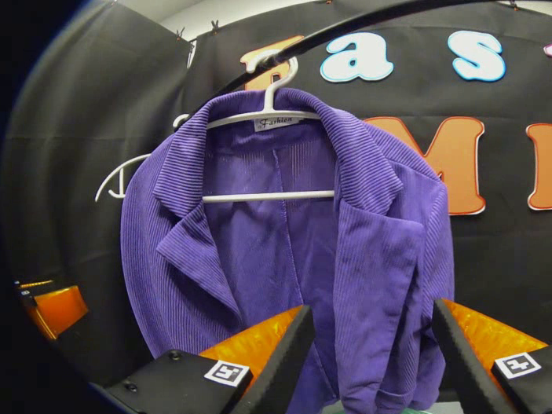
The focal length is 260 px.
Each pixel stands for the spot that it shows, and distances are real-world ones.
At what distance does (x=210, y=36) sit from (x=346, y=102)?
0.86 m

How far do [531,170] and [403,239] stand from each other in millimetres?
641

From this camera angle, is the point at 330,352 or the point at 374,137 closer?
the point at 374,137

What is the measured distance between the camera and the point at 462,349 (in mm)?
66

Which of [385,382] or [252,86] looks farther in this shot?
[252,86]

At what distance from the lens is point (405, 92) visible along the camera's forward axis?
58.5 centimetres

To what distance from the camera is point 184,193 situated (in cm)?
25.0

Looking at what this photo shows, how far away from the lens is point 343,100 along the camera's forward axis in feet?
2.18

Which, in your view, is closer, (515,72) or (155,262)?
(155,262)

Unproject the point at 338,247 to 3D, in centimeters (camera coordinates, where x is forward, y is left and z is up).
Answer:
(24.4, -6.1, -4.6)

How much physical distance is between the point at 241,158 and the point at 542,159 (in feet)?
2.67

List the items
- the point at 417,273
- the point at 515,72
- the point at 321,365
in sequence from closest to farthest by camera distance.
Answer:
the point at 417,273
the point at 321,365
the point at 515,72

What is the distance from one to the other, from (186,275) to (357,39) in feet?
2.84

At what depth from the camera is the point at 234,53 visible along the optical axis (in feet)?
2.81

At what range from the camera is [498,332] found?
0.216 ft

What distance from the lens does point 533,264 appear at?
17.23 inches

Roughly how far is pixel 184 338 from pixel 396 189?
322 mm

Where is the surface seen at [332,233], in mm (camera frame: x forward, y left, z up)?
(268, -61, -33)

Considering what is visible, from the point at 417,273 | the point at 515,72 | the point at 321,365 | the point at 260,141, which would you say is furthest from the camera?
the point at 515,72

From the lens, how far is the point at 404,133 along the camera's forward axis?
59.4 centimetres

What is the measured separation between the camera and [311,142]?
10.69 inches

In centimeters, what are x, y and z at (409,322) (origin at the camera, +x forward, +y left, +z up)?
(22.5, -13.7, -15.2)

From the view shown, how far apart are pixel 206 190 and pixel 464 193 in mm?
638
